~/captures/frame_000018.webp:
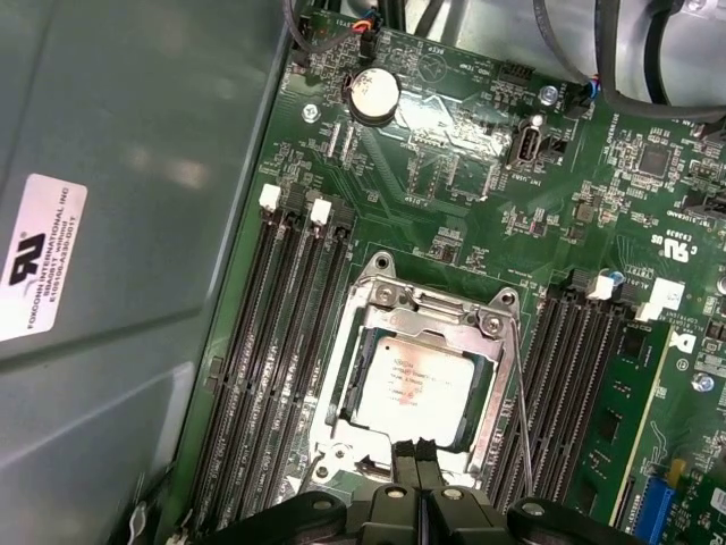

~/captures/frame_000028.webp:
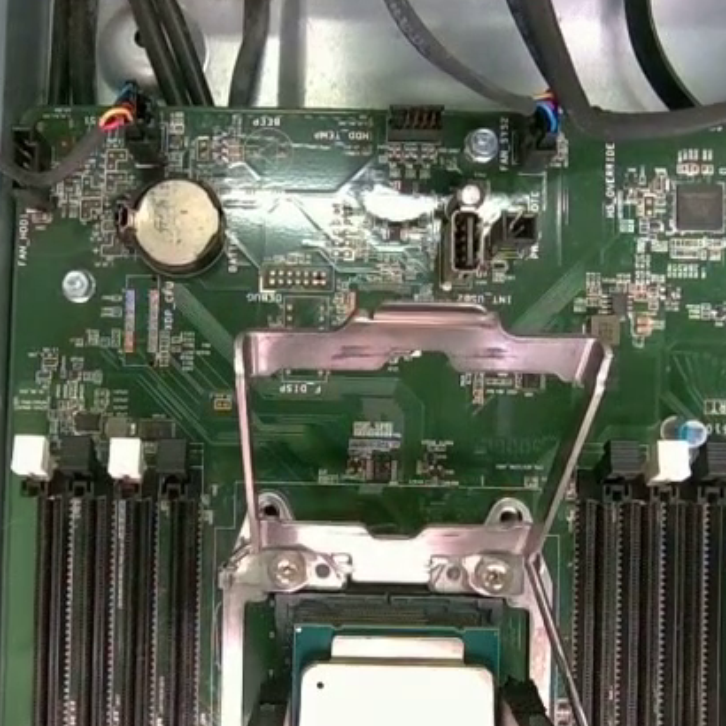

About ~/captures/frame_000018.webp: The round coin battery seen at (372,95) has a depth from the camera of 7.2 inches.
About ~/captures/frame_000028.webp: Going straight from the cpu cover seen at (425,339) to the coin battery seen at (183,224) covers 2.4 inches.
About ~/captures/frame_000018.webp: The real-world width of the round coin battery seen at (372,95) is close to 0.9 inches.
